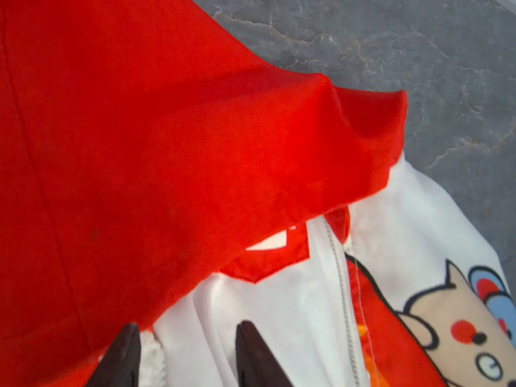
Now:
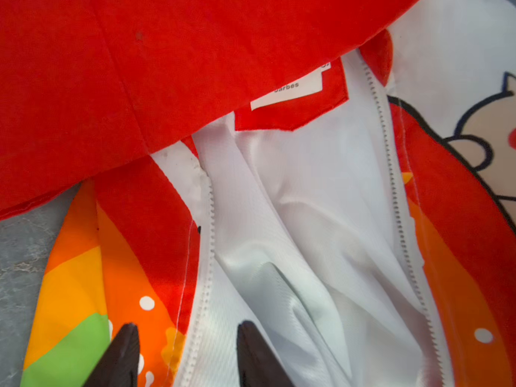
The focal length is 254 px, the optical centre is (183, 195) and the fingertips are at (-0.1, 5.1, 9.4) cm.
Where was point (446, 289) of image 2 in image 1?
out of view
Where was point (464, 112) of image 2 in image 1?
[412, 293]
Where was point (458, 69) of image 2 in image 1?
[406, 253]
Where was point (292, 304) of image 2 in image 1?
out of view
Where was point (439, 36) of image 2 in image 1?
[390, 218]
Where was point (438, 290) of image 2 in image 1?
out of view
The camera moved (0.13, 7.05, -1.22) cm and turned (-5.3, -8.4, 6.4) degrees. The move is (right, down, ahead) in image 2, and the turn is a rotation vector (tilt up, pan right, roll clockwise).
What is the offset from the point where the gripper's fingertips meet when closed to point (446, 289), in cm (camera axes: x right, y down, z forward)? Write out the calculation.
Match in image 1: out of view, so can't triangulate
Estimated depth ≈ 17.5 cm
Right of the camera ≈ 18.2 cm
Down from the camera ≈ 6.1 cm
Offset = (right, down, depth) - fingertips = (18.2, 6.1, 17.5) - (-0.1, 5.1, 9.4) = (18.3, 1.0, 8.1) cm
If I closed now, would that point be between the fingertips? no
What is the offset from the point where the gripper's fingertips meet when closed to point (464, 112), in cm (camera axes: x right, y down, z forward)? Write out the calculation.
Match in image 1: (412, 293)
Lens distortion: small
Corrected for the turn = (412, 293) rotated by (5.3, 8.4, -6.4) degrees = (492, 249)
Shift in y = 249 - 112 = 137 px
Pixels from centre = 249 - 195 = 54 px
Depth = (focal length · move down - pixels from centre · move ahead) / shift = (254 · 7.05 - 54 · (-1.22)) / 137 = (1790.7 - (-65.88)) / 137 = 1856.58 / 137 = 13.6 cm
Right of the camera ≈ 15.1 cm
Down from the camera ≈ -4.2 cm
Offset = (right, down, depth) - fingertips = (15.1, -4.2, 13.6) - (-0.1, 5.1, 9.4) = (15.2, -9.3, 4.2) cm
If I closed now, would that point be between the fingertips? no
